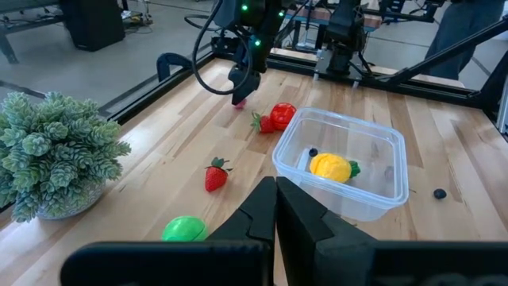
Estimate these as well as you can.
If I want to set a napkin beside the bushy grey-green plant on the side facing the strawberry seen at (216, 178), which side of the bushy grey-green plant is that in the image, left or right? Right
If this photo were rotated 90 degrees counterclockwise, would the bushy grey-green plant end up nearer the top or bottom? Bottom
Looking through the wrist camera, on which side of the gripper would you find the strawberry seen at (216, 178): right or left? Left
